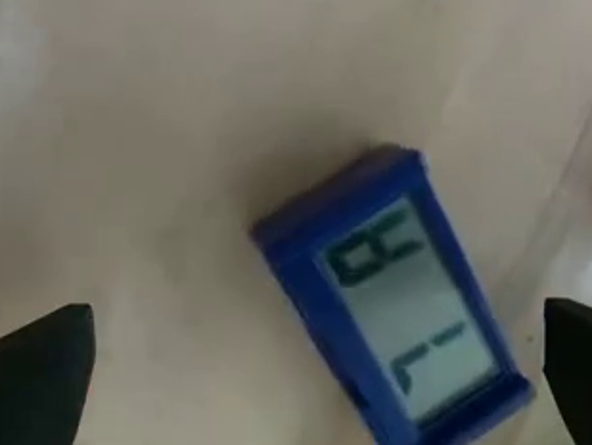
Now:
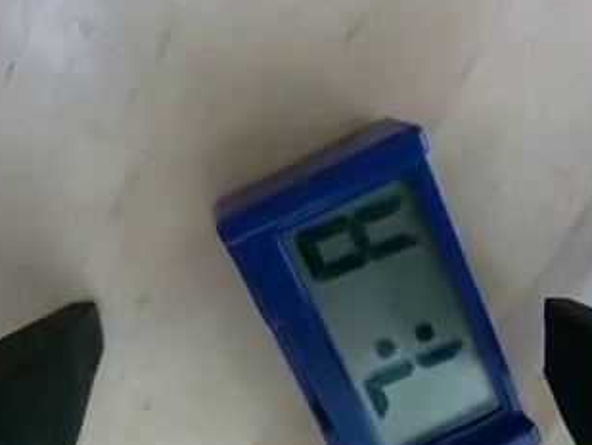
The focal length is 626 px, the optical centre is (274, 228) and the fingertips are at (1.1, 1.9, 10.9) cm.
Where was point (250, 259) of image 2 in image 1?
[290, 275]
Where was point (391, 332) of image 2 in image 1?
[408, 321]
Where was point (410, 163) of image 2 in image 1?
[414, 183]
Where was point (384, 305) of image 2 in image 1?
[400, 300]
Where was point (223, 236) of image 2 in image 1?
[269, 259]
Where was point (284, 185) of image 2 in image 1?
[315, 210]
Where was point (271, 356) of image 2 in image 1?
[309, 352]
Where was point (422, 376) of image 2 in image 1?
[436, 355]
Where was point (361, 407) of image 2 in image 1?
[389, 386]
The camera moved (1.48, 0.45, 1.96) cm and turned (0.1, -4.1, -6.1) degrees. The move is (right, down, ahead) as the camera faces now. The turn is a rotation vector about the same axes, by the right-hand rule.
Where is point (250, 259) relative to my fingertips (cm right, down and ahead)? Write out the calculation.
Same point in image 1: (290, 275)
Lens distortion: small
Without the rotation = (290, 275) rotated by (-0.1, 4.1, 6.1) degrees = (330, 280)
Parallax in x = 330 - 250 = 80 px
Pixels from centre = 330 - 274 = 56 px
Depth = (focal length × move right - pixels from centre × move ahead) / parallax = (626 × 1.48 - 56 × 1.96) / 80 = (926.48 - 109.76) / 80 = 816.72 / 80 = 10.2 cm
Right of the camera = (x - centre x) × depth / focal length = (250 - 274) × 10.2 / 626 = -0.4 cm
Down from the camera = (y - centre y) × depth / focal length = (259 - 228) × 10.2 / 626 = 0.5 cm
From the fingertips = (right, down, depth) - fingertips = (-0.4, 0.5, 10.2) - (1.1, 1.9, 10.9) = (-1.5, -1.4, -0.7) cm
Between the fingers? maybe
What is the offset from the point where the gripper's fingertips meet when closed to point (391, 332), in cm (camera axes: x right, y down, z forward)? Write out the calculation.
Same point in image 1: (408, 321)
Lens distortion: small
Without the rotation = (408, 321) rotated by (-0.1, 4.1, 6.1) degrees = (445, 340)
Parallax in x = 445 - 391 = 54 px
Pixels from centre = 445 - 274 = 171 px
Depth = (focal length × move right - pixels from centre × move ahead) / parallax = (626 × 1.48 - 171 × 1.96) / 54 = (926.48 - 335.16) / 54 = 591.32 / 54 = 11.0 cm
Right of the camera = (x - centre x) × depth / focal length = (391 - 274) × 11.0 / 626 = 2.1 cm
Down from the camera = (y - centre y) × depth / focal length = (332 - 228) × 11.0 / 626 = 1.8 cm
From the fingertips = (right, down, depth) - fingertips = (2.1, 1.8, 11.0) - (1.1, 1.9, 10.9) = (1.0, -0.1, 0.1) cm
Between the fingers? yes
